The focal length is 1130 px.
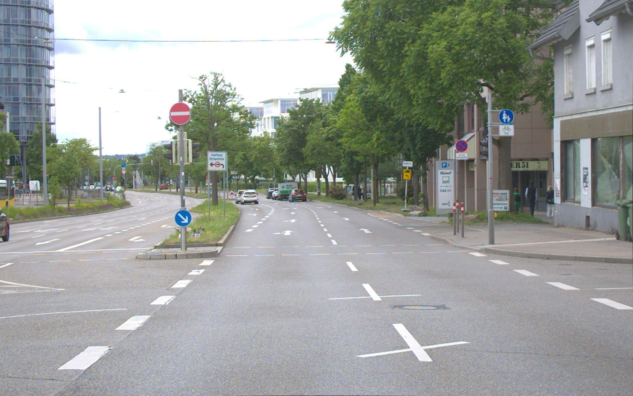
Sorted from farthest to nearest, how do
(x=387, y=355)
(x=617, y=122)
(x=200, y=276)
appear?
(x=617, y=122), (x=200, y=276), (x=387, y=355)

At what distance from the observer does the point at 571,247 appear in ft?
89.3

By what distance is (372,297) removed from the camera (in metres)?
16.9

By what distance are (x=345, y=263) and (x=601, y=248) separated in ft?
21.2

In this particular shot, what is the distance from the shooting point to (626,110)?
3232cm

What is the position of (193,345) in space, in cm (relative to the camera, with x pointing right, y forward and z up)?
(-124, 1157, -154)

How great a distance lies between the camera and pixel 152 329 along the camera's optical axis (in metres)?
12.9

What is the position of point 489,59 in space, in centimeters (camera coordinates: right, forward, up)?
(669, 4312, 509)

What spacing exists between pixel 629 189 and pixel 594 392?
24.9 meters

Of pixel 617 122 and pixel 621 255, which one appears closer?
pixel 621 255

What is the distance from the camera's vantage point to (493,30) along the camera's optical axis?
43.1 meters

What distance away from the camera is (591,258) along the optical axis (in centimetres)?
2406

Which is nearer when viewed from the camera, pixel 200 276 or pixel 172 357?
pixel 172 357

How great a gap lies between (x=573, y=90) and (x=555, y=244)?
1072 centimetres

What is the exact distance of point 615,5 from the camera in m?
31.9

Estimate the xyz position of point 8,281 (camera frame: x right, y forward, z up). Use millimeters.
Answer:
(-5772, 21317, -1634)

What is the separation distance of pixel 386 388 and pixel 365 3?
4003cm

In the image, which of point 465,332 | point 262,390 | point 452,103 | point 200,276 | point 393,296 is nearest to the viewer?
point 262,390

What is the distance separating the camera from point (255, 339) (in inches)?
472

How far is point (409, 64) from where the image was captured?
47412 mm

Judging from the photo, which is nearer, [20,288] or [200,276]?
[20,288]

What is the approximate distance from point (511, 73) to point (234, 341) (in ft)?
110

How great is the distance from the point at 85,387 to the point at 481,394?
3087mm
